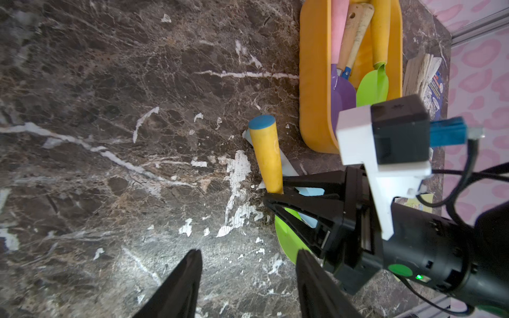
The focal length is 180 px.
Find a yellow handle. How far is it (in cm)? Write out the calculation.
Location: (262, 125)
Opposite edges: (260, 115), (272, 192)
Apparent size = sqrt((272 - 260)^2 + (192 - 115)^2) = 78 px
Actual size: about 7.8 cm
Depth = focal length * actual size / apparent size = 180 * 7.8 / 78 = 18.0 cm
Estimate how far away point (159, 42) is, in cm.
18.9
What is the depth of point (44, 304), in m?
0.152
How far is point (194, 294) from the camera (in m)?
0.085
